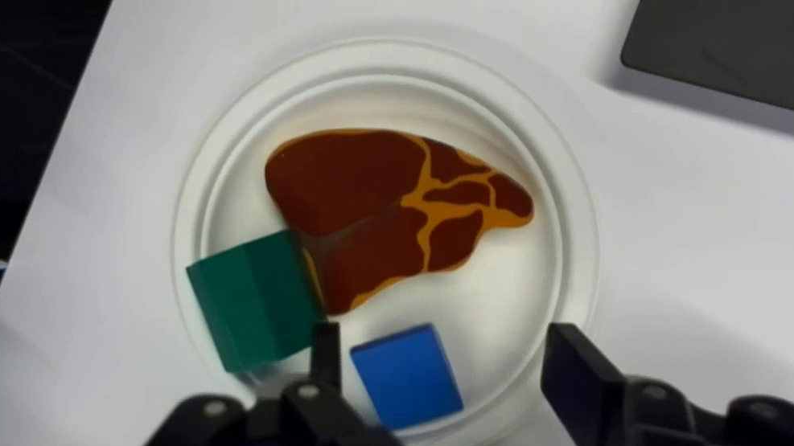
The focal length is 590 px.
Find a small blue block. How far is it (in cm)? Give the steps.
Position in the image: (402, 364)
Opposite edges: (368, 393), (448, 363)
Apparent span = √((448 - 368)² + (393 - 363)²) = 85 px
True span ≈ 2.4 cm
Distance from the camera = focal length × true span / apparent span = 590 × 2.4 / 85 = 16.7 cm
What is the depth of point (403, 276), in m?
0.206
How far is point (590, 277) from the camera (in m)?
0.201
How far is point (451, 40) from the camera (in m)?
0.205
